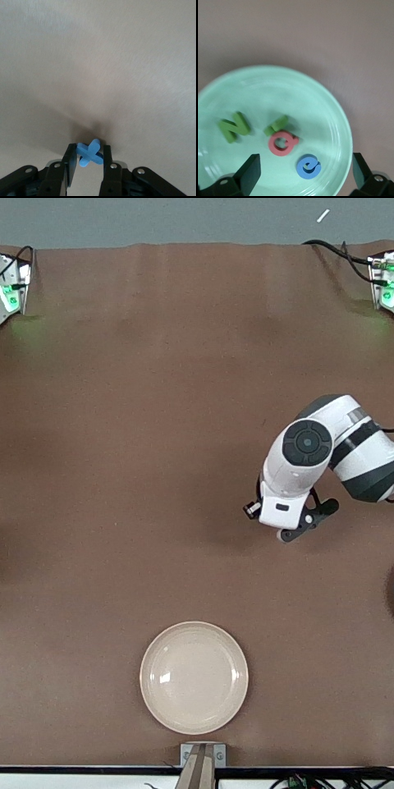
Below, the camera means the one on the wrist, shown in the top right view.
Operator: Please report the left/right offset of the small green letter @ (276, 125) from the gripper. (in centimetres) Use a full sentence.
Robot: Relative to the jaws, the side-to-side position of the small green letter @ (276, 125) is 4.0 centimetres to the left.
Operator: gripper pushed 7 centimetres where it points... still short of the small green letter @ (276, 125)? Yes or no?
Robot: No
